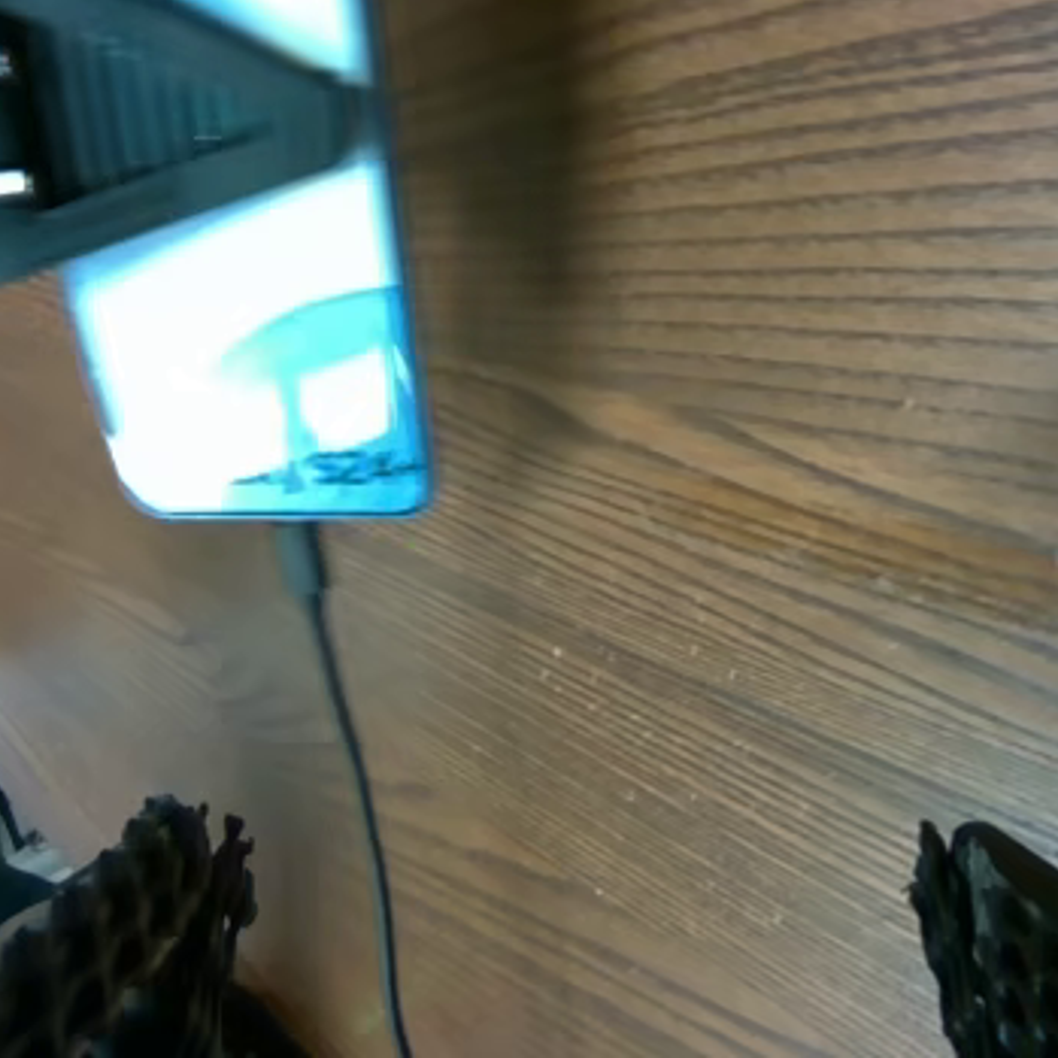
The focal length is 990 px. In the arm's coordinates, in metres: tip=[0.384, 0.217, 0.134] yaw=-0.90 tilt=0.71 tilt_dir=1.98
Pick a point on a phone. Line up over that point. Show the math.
Phone: pixel (259, 392)
Spot straight below the gripper: (1048, 543)
Gap right in the picture ~ -0.142 m
Gap up in the picture ~ 0.027 m
Picture right, in the arm's axes = (cos(yaw), sin(yaw)) = (cos(-0.90), sin(-0.90)) = (0.622, -0.783)
Picture up, in the arm's axes = (-sin(yaw), cos(yaw)) = (0.783, 0.622)
Move = gap right * picture right + gap up * picture up = -0.142 * (0.622, -0.783) + 0.027 * (0.783, 0.622) = (-0.067, 0.128) m
Goal = tip + move = (0.384, 0.217) + (-0.067, 0.128) = (0.317, 0.345) m
Distance to move = sqrt((-0.067)**2 + 0.128**2) = 0.144 m
Lined up before the move (within 0.02 m)? 0.144 >= 0.02, so no
